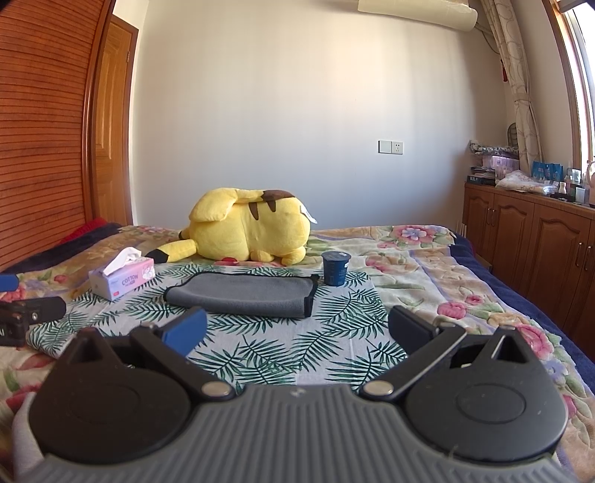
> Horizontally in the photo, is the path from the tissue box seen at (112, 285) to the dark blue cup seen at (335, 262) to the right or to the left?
right
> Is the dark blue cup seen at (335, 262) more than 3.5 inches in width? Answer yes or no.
No.
